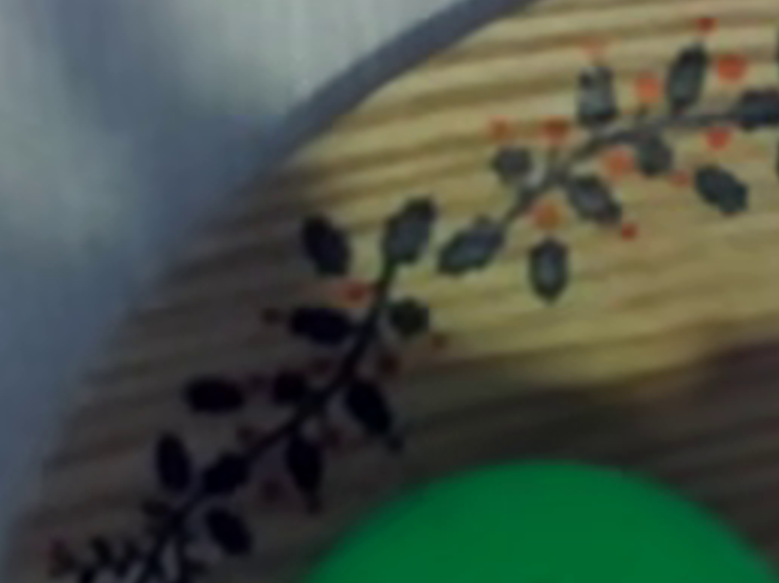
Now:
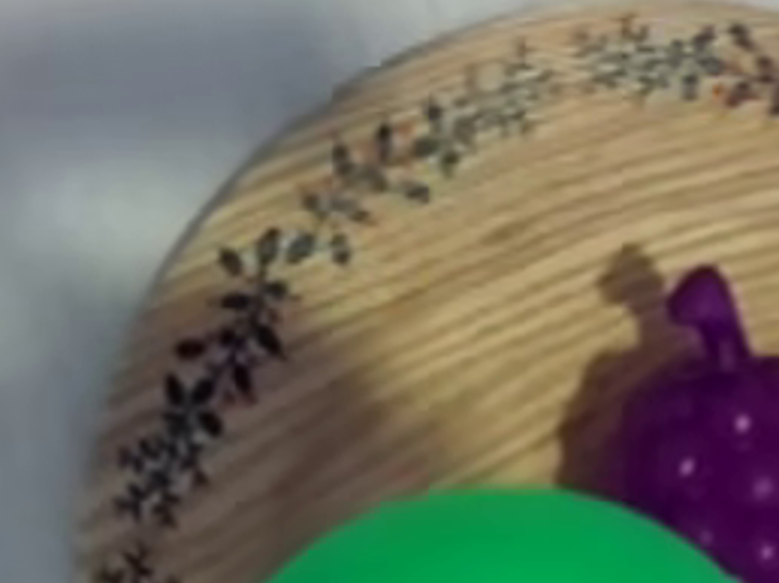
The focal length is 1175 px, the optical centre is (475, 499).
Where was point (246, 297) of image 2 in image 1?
[342, 321]
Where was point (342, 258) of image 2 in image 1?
[549, 284]
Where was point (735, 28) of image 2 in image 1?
out of view
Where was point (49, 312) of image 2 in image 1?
out of view
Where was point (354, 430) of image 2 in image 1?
out of view
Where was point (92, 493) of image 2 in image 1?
out of view
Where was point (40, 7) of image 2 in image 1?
out of view
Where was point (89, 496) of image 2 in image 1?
out of view
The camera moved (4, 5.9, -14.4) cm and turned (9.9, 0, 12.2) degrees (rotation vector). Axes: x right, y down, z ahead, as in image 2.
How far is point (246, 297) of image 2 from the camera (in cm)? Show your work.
Match in image 1: (342, 321)
Lens distortion: small
Without the rotation = (342, 321) rotated by (-9.9, 0, -12.2) degrees = (330, 556)
Disparity in y = 556 - 297 = 259 px
Pixels from centre = 556 - 499 = 57 px
Depth = (focal length * move down - pixels from centre * move ahead) / disparity = (1175 * 5.9 - 57 * (-14.4)) / 259 = (6932.5 - (-820.8)) / 259 = 7753.3 / 259 = 29.9 cm
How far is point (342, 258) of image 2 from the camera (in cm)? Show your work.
Match in image 1: (549, 284)
Lens distortion: small
Without the rotation = (549, 284) rotated by (-9.9, 0, -12.2) degrees = (523, 477)
Disparity in y = 477 - 258 = 219 px
Pixels from centre = 477 - 499 = -22 px
Depth = (focal length * move down - pixels from centre * move ahead) / disparity = (1175 * 5.9 - (-22) * (-14.4)) / 219 = (6932.5 - 316.8) / 219 = 6615.7 / 219 = 30.2 cm
